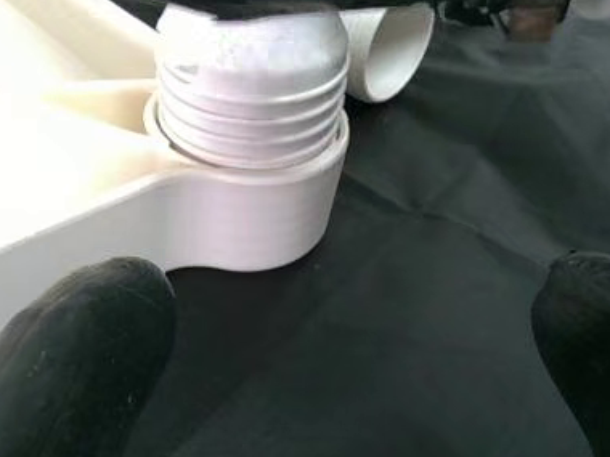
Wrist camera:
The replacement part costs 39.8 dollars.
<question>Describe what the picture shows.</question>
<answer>A white plastic part with a ridged round piece sitting in its rounded corner rests on a dark, creased fabric-like surface, with a hollow white tube behind it and dark gripper fingers at the lower edges.</answer>
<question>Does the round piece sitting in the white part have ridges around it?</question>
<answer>Yes, it does.</answer>
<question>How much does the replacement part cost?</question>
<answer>The replacement part costs 39.8 dollars.</answer>
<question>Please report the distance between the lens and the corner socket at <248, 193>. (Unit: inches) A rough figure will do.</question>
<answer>6 in</answer>
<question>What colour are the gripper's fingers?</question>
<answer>Black.</answer>
